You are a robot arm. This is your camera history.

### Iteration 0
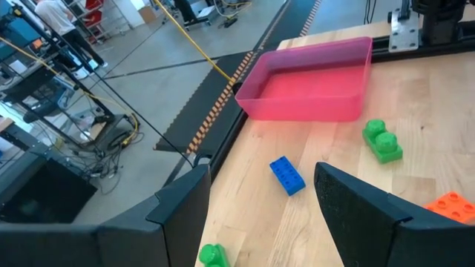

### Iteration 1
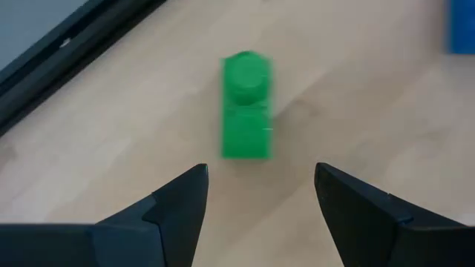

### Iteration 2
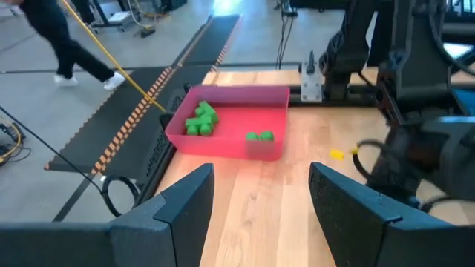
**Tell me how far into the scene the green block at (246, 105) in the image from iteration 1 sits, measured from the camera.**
13.4 cm.

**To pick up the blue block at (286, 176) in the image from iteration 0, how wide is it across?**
3.5 cm.

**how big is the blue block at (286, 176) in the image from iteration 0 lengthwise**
6.5 cm.

